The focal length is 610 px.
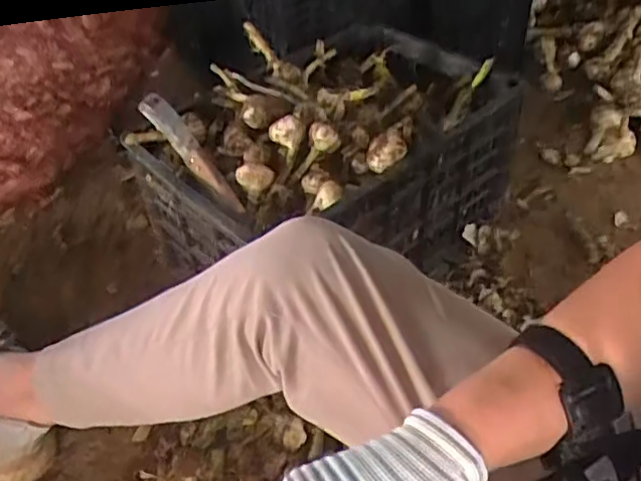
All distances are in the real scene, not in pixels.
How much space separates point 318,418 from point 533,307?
17.46 inches

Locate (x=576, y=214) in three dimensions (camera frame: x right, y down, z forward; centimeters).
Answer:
(41.5, -4.2, 99.2)

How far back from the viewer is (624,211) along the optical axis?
1.00 meters

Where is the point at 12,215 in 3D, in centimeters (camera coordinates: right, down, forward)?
(-49.9, -4.0, 99.1)

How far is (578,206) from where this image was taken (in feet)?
3.31

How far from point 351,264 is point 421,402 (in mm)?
116

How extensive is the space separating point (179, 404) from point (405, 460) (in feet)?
1.05

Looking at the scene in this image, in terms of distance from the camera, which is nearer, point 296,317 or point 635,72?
point 296,317

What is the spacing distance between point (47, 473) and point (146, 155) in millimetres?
378

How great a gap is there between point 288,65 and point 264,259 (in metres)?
0.40

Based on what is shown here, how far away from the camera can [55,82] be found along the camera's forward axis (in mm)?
980

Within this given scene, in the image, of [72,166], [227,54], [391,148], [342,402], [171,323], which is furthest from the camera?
[227,54]

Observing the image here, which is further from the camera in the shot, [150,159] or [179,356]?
[150,159]

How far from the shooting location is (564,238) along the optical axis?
0.96 metres

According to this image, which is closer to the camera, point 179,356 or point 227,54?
point 179,356

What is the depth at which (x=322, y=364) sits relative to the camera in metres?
0.47

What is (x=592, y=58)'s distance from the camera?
3.929ft

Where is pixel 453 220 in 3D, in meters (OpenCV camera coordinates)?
(0.193, -0.028, 0.887)

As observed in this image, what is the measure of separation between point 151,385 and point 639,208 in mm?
827

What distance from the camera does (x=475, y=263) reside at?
2.923 ft

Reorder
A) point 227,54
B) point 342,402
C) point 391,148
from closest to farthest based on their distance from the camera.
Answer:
point 342,402
point 391,148
point 227,54

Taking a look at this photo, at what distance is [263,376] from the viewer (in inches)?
21.43

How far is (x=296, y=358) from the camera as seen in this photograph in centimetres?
48.2
